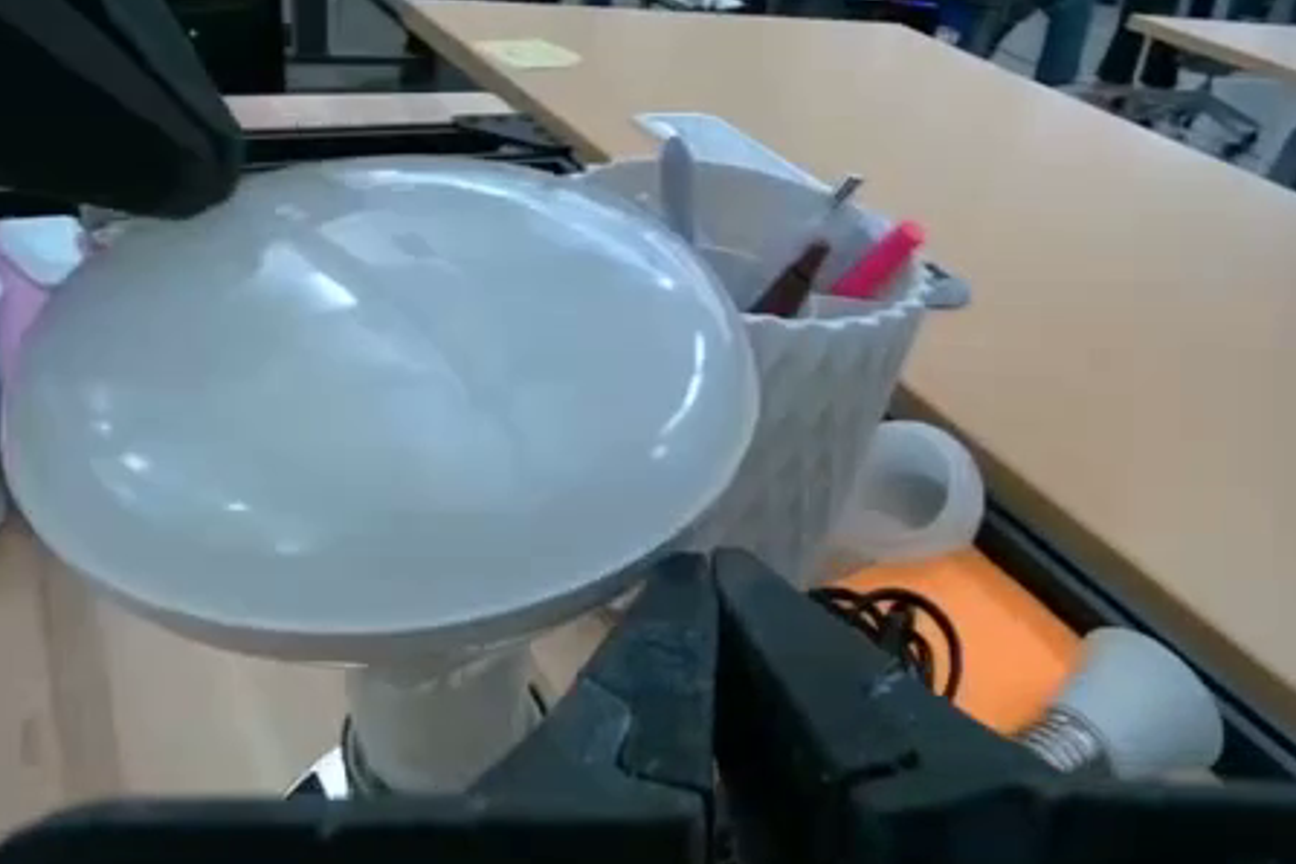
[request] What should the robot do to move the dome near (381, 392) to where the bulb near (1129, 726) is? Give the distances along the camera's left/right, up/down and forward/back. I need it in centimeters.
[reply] right: 17.6 cm; down: 8.8 cm; forward: 16.4 cm
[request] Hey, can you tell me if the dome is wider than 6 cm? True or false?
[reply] true
